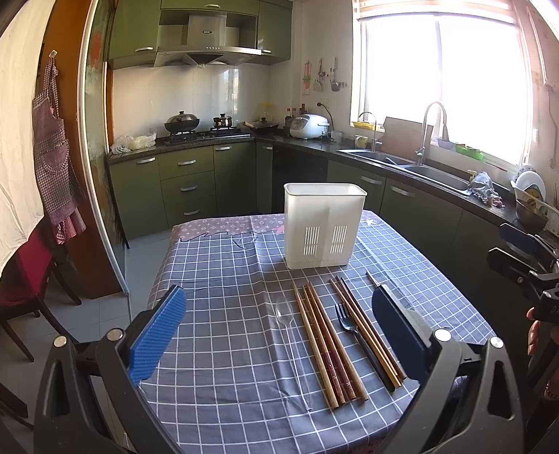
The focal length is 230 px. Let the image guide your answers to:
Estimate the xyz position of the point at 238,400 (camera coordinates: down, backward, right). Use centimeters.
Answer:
(20.4, -20.4, -4.8)

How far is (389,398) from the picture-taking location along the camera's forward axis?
19.5 cm

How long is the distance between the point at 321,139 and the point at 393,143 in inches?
25.38

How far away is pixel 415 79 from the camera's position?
111.7 centimetres

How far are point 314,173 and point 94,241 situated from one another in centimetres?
138.9

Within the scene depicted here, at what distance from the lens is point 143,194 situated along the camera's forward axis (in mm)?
1514

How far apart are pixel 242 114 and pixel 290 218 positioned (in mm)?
2214

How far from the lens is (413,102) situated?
120.3 cm

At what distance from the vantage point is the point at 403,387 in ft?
0.674

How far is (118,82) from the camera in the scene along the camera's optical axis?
133.2cm

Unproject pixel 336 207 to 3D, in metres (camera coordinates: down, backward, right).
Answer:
(-0.033, -0.372, 0.096)

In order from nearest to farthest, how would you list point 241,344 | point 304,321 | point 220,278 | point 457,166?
point 241,344 < point 304,321 < point 220,278 < point 457,166

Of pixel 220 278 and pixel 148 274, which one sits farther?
pixel 148 274

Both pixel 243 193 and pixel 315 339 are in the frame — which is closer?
pixel 315 339

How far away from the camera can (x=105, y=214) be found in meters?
1.104

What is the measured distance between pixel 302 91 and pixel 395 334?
7.560 ft

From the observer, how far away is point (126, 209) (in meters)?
1.477
